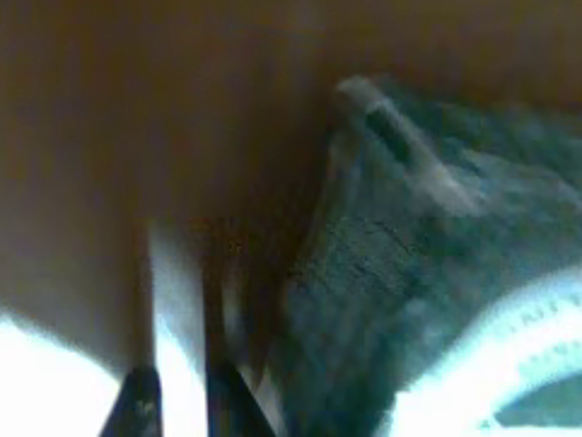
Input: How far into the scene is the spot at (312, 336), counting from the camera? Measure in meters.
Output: Depth: 0.091 meters.
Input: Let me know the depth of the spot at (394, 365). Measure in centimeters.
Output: 8.2 centimeters.
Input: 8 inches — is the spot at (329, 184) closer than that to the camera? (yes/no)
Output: yes
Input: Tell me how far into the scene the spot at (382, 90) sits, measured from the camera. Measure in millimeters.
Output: That's 89 millimeters.
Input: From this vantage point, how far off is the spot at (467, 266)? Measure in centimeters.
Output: Depth: 8.1 centimeters.
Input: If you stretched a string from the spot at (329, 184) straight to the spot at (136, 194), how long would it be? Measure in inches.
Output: Approximately 0.9 inches.
